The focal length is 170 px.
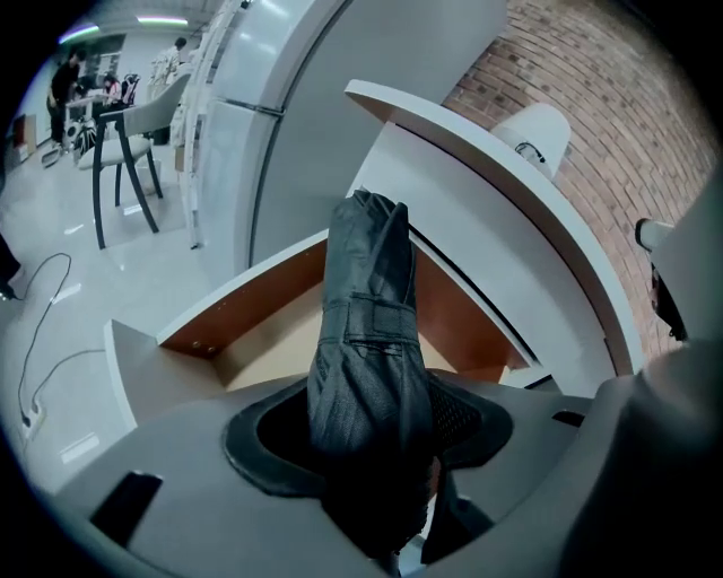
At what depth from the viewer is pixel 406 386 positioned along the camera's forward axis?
0.270 feet

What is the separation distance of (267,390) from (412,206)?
0.184 m

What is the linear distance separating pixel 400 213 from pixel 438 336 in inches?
7.81

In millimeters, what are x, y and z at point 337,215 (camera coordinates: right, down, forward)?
(-20, -52, 115)

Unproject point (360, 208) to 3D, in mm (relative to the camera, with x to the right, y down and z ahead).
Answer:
(-3, -55, 111)

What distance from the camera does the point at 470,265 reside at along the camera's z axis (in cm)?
14.4

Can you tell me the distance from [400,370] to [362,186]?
185mm

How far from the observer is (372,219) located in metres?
0.109

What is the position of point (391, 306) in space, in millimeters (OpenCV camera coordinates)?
(15, 11, 97)

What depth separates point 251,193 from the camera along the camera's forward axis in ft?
0.871

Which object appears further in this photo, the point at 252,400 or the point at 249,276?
the point at 249,276

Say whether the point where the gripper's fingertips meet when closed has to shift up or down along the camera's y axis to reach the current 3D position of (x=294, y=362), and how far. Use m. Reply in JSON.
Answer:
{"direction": "down", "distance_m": 0.051}

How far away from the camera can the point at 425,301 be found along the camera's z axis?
0.714 feet

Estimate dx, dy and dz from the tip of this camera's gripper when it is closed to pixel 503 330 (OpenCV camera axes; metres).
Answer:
(0.133, -0.010, 0.035)

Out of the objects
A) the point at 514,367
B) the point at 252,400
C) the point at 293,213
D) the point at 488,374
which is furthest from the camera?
the point at 293,213

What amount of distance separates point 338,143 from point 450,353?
48.3cm

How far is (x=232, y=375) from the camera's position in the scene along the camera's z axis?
0.603 feet

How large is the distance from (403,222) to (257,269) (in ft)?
0.493

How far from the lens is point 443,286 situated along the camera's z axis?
0.581 feet

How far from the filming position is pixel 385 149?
142 millimetres

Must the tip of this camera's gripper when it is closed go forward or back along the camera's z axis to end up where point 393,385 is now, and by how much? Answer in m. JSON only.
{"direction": "back", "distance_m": 0.029}

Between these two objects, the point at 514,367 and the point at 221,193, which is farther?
the point at 221,193

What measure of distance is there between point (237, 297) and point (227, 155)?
295 mm

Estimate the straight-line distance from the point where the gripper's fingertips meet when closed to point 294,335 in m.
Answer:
0.167

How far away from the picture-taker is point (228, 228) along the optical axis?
300mm

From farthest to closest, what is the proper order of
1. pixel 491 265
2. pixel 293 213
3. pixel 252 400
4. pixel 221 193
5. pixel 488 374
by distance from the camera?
pixel 293 213
pixel 221 193
pixel 488 374
pixel 491 265
pixel 252 400

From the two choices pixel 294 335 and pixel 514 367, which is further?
pixel 294 335
